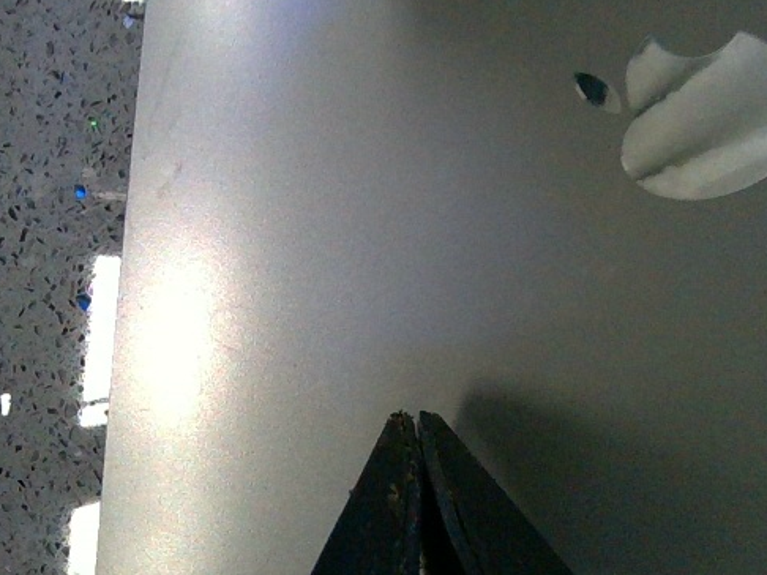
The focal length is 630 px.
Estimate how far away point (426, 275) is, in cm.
11.1
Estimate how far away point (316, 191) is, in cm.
11.5
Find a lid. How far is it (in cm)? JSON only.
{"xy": [316, 220], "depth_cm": 11.5}
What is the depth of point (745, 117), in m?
0.106
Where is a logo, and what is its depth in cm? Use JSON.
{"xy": [707, 119], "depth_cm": 10.7}
